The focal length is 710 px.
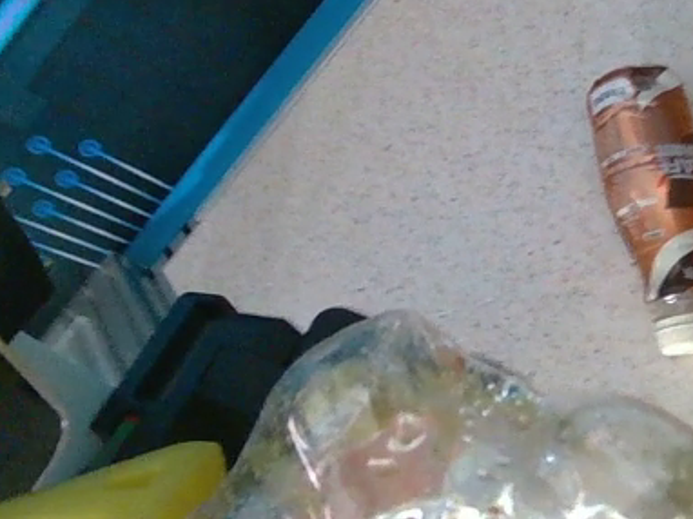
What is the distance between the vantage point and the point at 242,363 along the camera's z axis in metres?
0.14

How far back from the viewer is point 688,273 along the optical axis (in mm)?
362

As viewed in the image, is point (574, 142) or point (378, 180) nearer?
point (574, 142)

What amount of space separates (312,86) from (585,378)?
379 millimetres

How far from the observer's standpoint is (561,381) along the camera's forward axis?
0.42 metres

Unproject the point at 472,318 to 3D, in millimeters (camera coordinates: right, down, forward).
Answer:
(85, 39, 476)

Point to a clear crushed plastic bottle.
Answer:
[468, 499]

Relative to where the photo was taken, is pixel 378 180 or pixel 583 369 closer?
pixel 583 369

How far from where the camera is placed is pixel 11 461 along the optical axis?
115 mm

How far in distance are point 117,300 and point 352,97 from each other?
12.32 inches

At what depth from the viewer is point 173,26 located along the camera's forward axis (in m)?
0.66

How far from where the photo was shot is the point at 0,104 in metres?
0.63

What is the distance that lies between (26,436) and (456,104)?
474 millimetres

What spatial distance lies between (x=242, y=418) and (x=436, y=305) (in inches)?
14.75

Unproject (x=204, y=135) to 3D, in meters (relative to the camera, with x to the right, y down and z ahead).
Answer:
(-0.143, -0.128, 0.741)

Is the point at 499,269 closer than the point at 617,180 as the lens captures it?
No

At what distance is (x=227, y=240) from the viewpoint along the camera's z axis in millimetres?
662

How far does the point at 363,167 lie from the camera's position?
0.58 meters
